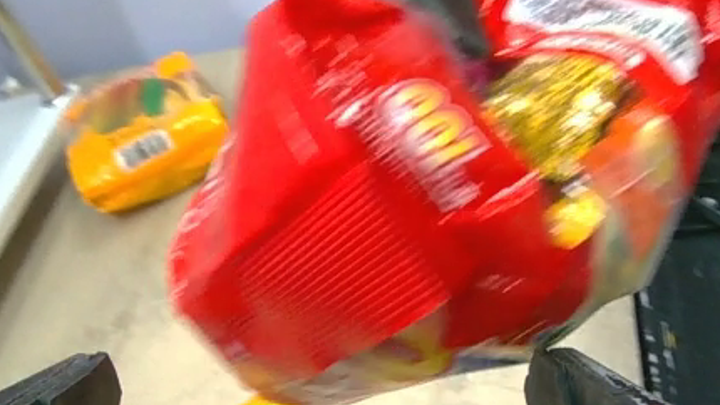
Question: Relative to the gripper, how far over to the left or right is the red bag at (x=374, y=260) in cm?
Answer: Right: 1.0 cm.

